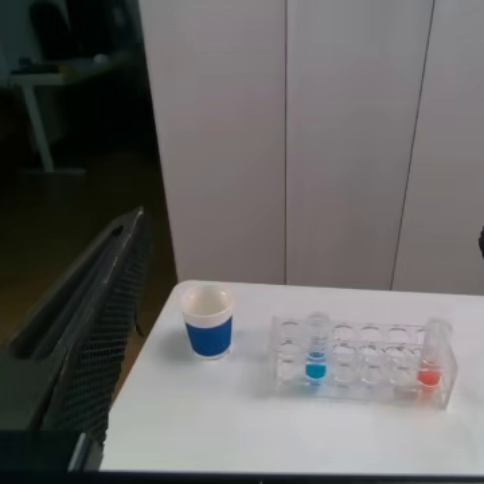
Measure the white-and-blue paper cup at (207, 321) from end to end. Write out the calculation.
Real span ≈ 10.5 cm
Endpoints: (207, 285), (207, 358)
Span in the image = 358 − 285 = 73 px
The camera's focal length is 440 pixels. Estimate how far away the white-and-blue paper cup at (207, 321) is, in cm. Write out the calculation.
Depth = focal length × real span ÷ span in the image = 440 × 10.5 ÷ 73 = 63.3 cm
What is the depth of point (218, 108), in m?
1.243
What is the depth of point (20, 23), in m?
3.085
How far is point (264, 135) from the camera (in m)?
1.327
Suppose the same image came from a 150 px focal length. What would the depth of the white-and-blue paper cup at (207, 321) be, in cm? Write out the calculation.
Depth = focal length × real span ÷ span in the image = 150 × 10.5 ÷ 73 = 21.6 cm
